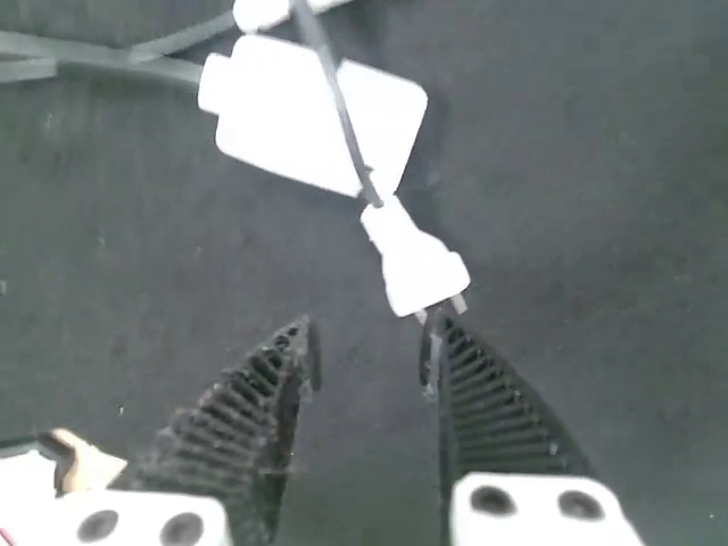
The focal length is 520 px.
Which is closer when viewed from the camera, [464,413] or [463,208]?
[464,413]

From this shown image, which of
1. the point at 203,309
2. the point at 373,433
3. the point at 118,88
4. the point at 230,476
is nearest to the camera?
the point at 230,476

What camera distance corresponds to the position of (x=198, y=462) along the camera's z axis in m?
0.087

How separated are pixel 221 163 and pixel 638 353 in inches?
6.17

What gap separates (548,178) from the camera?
15.9cm

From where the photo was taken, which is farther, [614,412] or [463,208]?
[614,412]

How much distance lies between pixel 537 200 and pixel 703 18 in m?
0.066

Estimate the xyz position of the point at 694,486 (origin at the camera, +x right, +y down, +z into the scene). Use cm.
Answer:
(13.8, 9.1, 21.1)

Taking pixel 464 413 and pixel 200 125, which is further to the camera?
pixel 200 125

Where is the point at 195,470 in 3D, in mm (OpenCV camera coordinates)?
(-26, 34, 85)

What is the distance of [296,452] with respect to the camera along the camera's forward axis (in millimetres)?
194

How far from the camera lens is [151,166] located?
152mm

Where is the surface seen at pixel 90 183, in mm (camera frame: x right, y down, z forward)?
(-78, -24, 153)

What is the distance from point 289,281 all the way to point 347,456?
0.075m

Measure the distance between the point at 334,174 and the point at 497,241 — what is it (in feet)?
0.201

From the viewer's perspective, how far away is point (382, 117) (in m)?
0.130

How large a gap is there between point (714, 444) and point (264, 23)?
223 mm

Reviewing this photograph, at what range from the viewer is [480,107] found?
0.150m

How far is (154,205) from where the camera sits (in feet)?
0.512

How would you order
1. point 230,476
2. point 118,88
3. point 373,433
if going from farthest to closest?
point 373,433
point 118,88
point 230,476

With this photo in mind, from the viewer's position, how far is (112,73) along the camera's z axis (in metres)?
0.142

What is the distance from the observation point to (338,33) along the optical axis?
141mm

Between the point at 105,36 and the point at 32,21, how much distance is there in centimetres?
1.9
